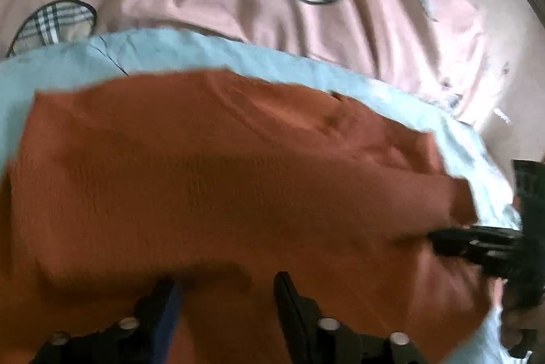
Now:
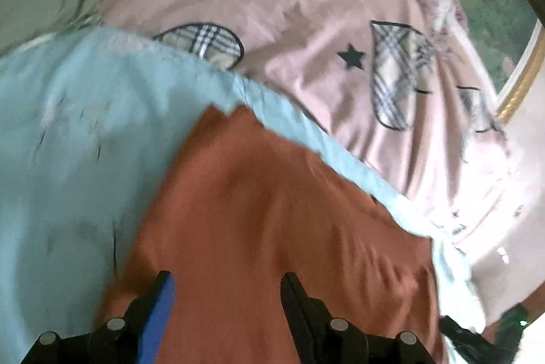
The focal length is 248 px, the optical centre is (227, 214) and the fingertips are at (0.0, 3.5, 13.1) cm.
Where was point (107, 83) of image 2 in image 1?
out of view
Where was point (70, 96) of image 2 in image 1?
out of view
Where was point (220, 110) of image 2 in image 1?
[56, 92]
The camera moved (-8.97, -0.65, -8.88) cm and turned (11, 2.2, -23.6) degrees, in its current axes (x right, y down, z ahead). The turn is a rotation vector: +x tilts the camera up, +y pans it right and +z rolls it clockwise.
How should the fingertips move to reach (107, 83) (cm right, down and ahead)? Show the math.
Same point in image 1: out of view, so can't triangulate
Estimated depth ≈ 21.3 cm
Right of the camera ≈ -12.6 cm
Down from the camera ≈ -13.8 cm
Offset = (right, down, depth) - fingertips = (-12.6, -13.8, 21.3) - (0.0, 3.5, 13.1) = (-12.6, -17.3, 8.2) cm
Between the fingers? no
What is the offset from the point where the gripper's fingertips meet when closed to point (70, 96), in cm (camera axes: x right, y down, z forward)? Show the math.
Same point in image 1: out of view, so can't triangulate
Estimated depth ≈ 18.4 cm
Right of the camera ≈ -15.2 cm
Down from the camera ≈ -11.4 cm
Offset = (right, down, depth) - fingertips = (-15.2, -11.4, 18.4) - (0.0, 3.5, 13.1) = (-15.2, -14.9, 5.3) cm
Between the fingers? no
